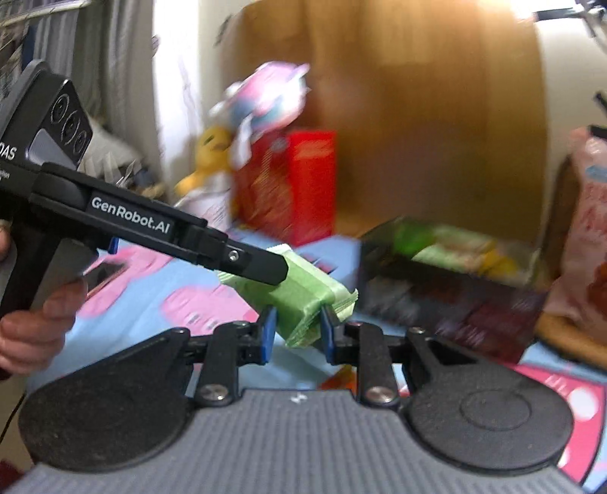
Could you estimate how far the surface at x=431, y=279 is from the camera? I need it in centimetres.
23.8
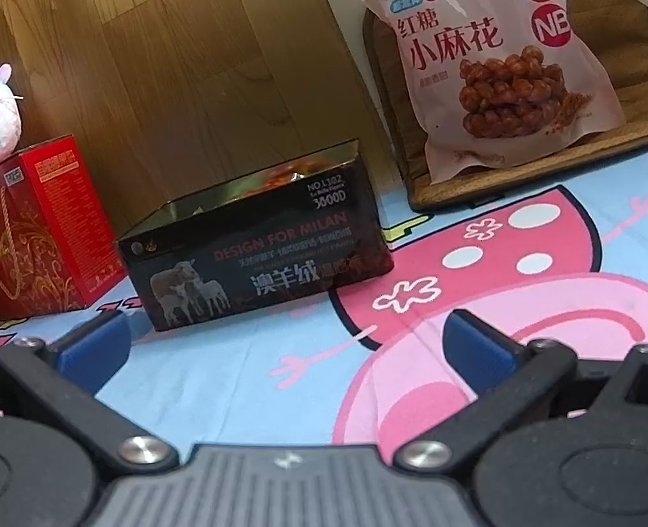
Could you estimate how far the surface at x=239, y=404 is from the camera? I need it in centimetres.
25.5
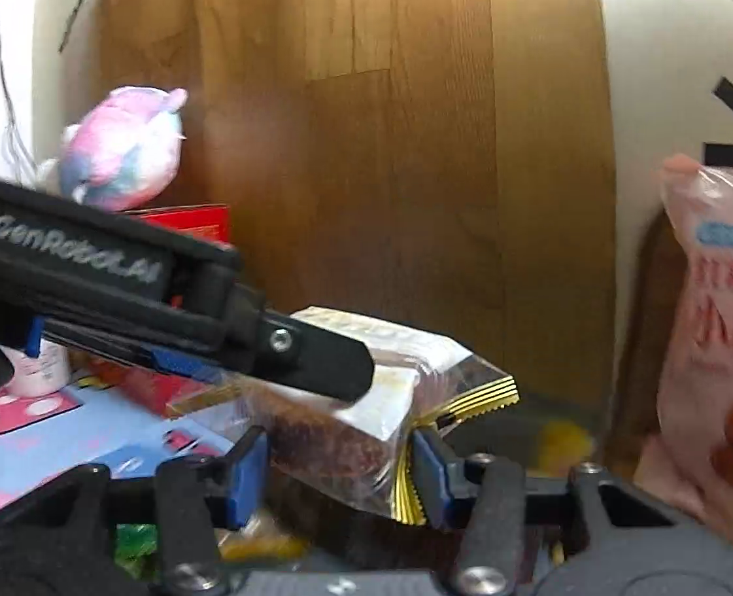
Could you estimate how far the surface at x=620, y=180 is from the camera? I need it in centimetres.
31.4
